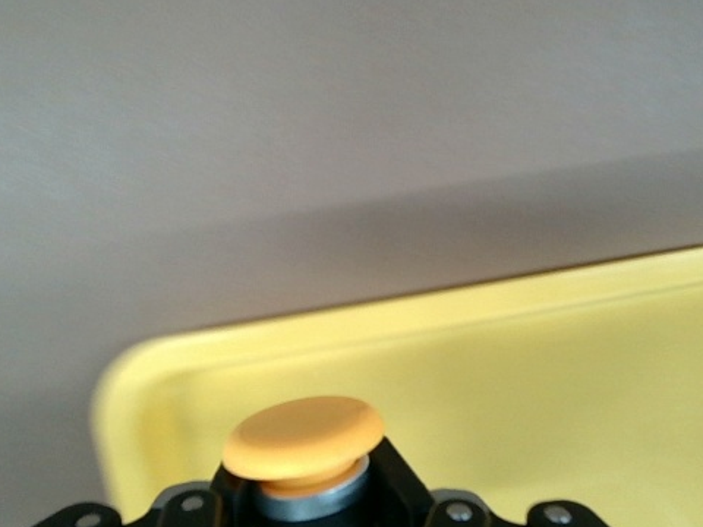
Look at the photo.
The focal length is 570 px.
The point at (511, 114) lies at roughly 25.3 cm from the camera.
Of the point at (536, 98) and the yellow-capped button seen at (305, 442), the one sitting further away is the point at (536, 98).
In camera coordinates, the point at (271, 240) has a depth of 25.6 cm.
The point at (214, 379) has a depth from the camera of 26.1 cm.
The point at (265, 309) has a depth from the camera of 26.0 cm.
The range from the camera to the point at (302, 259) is 25.7 cm.
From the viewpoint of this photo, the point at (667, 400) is 27.5 cm away.
